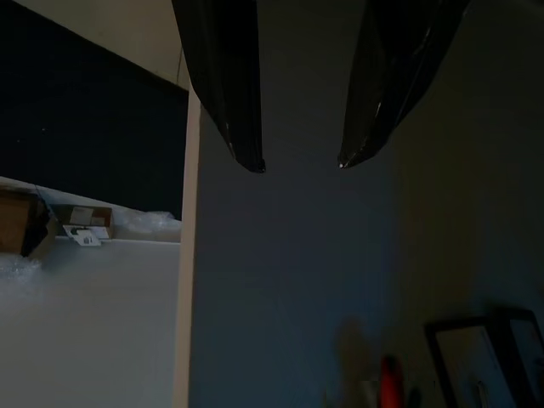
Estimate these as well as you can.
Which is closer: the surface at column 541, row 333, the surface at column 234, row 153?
The surface at column 234, row 153.
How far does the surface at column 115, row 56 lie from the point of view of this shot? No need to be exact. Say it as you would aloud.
Nine hundred twenty-three millimetres.
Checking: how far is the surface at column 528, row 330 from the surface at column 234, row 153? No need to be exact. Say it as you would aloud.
Three hundred ninety millimetres.
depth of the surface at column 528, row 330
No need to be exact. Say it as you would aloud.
Three hundred thirty-eight millimetres.
